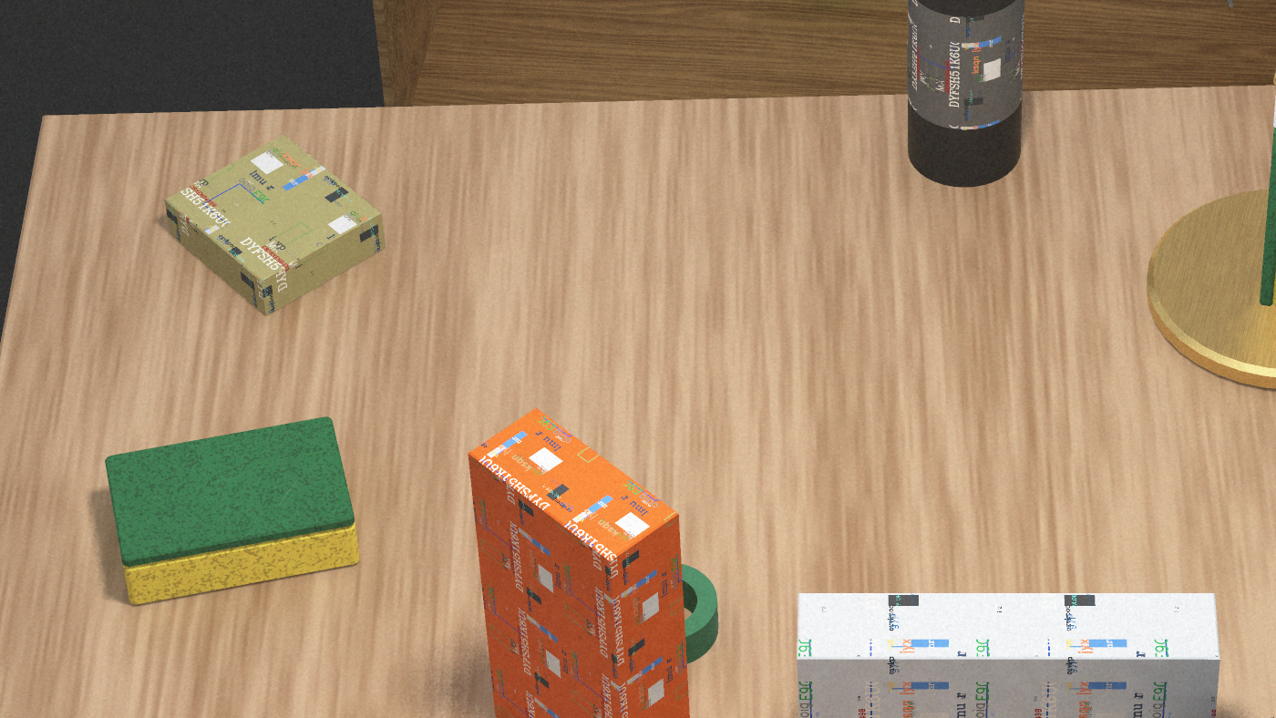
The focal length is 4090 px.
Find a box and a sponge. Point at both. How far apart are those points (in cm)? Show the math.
Box: at (576, 580), depth ~ 176.3 cm
Sponge: at (231, 510), depth ~ 195.8 cm
Gap in the image plane ~ 17.0 cm
Depth gap = 195.8 - 176.3 = 19.5 cm
Distance = sqrt(gap in the image plane**2 + depth gap**2) = sqrt(17.0**2 + 19.5**2) = 25.9 cm
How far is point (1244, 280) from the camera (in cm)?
207.2
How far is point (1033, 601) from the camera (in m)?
1.821
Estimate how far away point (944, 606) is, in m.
1.822
